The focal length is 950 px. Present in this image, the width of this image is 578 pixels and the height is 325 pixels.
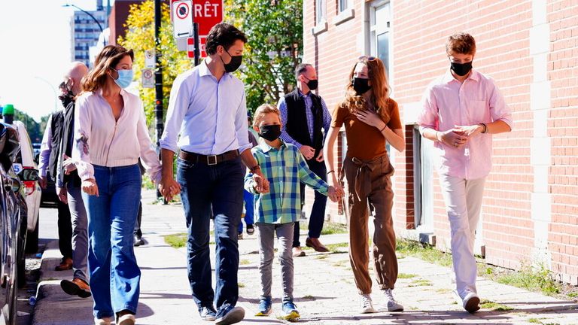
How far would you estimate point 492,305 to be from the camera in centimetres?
693

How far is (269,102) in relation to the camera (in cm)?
2328

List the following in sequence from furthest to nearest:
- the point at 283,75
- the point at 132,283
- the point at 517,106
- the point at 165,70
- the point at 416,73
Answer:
the point at 165,70
the point at 283,75
the point at 416,73
the point at 517,106
the point at 132,283

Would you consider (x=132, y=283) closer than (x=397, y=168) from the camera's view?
Yes

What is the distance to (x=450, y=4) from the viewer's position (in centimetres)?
1041

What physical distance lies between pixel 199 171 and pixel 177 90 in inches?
21.5

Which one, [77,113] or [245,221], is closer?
[77,113]

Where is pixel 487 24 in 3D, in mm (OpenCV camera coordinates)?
(1977, -1377, 9445)

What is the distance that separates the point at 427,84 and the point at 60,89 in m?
4.45

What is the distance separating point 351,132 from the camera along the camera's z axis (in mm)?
7074

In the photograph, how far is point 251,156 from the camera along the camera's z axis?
649 cm

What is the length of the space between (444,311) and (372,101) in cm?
162

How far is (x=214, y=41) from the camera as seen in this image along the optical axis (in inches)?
248

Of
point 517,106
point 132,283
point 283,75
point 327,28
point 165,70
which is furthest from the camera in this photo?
point 165,70

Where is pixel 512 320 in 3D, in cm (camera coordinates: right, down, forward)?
(151, 106, 638)

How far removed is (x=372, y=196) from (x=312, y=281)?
5.74 ft

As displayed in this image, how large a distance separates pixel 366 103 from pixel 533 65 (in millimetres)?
2250

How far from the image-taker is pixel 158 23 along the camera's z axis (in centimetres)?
2502

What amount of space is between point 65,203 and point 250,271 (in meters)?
1.97

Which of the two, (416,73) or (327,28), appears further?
(327,28)

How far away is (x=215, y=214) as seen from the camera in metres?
6.31

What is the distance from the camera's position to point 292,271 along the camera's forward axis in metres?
6.82

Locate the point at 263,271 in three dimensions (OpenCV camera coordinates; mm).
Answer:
(-180, 784, 6781)
